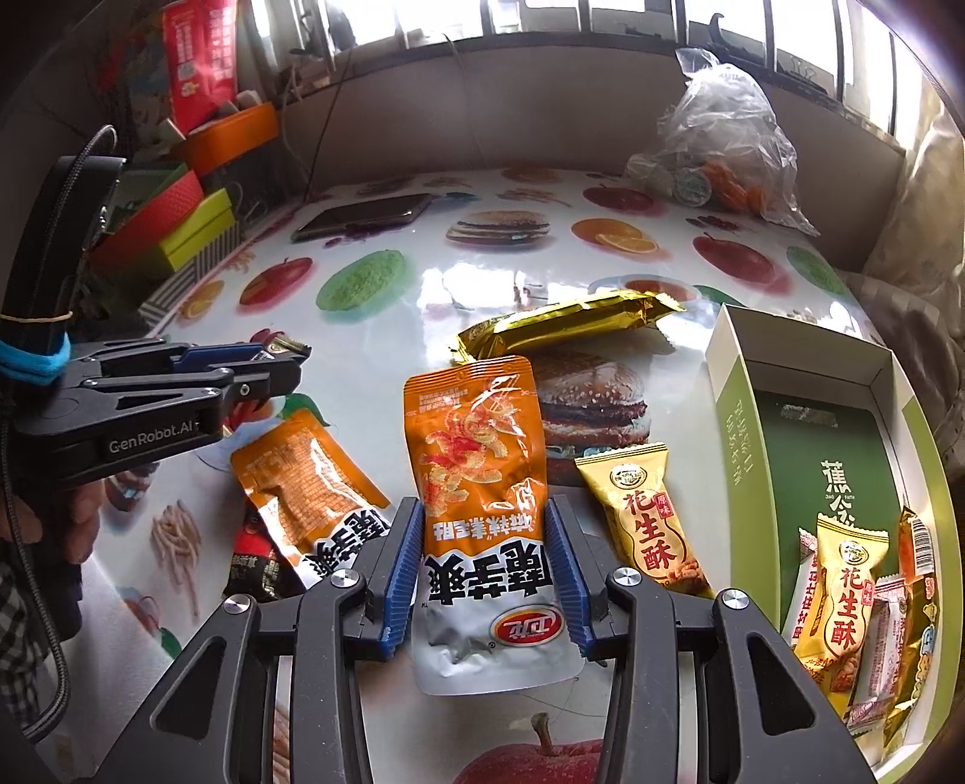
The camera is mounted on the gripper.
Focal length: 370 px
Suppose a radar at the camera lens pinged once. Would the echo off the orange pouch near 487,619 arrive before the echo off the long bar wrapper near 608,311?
Yes

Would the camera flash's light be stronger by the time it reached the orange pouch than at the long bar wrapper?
Yes

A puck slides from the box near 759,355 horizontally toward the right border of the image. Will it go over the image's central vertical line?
No

